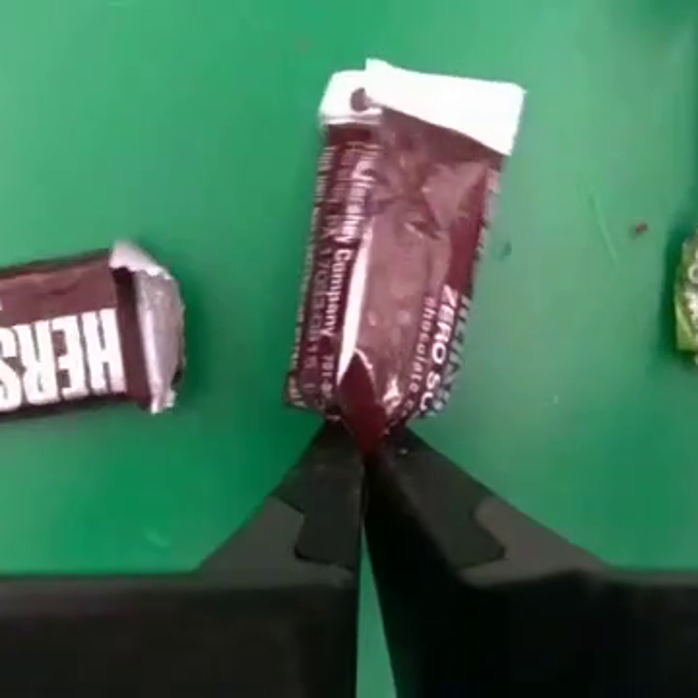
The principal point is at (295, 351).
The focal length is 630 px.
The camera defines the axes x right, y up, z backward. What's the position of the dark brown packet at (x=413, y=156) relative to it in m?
0.019, 0.029, -0.095
